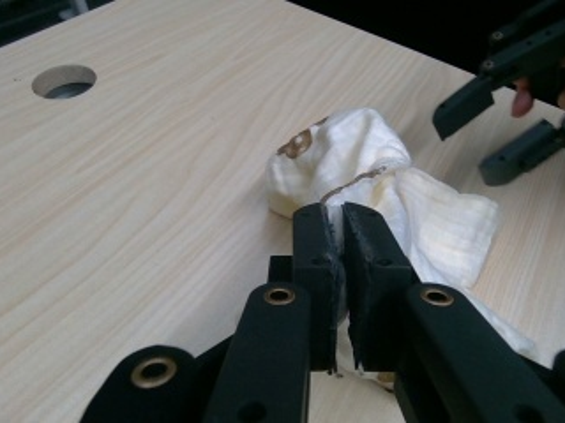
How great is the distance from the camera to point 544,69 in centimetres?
23.8

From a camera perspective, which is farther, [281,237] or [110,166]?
[110,166]

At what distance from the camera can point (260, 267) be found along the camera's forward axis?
230mm

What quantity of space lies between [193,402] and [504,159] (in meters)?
0.200

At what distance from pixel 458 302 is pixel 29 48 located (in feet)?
1.393

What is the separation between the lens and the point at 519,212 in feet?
0.865

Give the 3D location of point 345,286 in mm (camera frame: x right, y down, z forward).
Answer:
(15, 18, 92)

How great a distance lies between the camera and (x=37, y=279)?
0.725 ft

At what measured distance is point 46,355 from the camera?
0.196 metres

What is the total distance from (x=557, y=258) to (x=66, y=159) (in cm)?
34.2

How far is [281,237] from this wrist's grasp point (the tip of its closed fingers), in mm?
132

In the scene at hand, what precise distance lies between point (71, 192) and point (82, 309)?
0.087 m

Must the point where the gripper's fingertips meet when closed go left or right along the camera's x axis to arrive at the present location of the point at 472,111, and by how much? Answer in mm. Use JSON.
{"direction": "right", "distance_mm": 105}

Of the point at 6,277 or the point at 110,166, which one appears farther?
the point at 110,166

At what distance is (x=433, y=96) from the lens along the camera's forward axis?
0.342 metres

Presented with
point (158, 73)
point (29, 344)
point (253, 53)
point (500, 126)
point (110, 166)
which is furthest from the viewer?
point (253, 53)

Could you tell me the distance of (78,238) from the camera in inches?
9.35

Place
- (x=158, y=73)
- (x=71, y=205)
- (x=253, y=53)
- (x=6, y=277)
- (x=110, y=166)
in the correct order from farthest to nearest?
(x=253, y=53)
(x=158, y=73)
(x=110, y=166)
(x=71, y=205)
(x=6, y=277)

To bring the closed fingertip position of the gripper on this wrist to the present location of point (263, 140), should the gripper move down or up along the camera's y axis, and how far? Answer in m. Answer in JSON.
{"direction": "up", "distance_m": 0.063}

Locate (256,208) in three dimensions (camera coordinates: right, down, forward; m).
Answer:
(-0.017, -0.002, 0.257)

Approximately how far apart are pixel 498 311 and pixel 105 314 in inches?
8.73

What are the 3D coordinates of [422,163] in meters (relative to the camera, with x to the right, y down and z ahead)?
(0.108, -0.037, 0.290)

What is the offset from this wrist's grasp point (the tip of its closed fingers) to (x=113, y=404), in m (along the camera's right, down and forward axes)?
(-0.038, 0.019, -0.060)

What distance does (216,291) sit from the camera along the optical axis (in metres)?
0.220

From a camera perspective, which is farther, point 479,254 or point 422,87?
point 422,87

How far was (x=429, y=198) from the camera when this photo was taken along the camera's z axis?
22.4cm

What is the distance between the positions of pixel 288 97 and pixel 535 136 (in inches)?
7.75
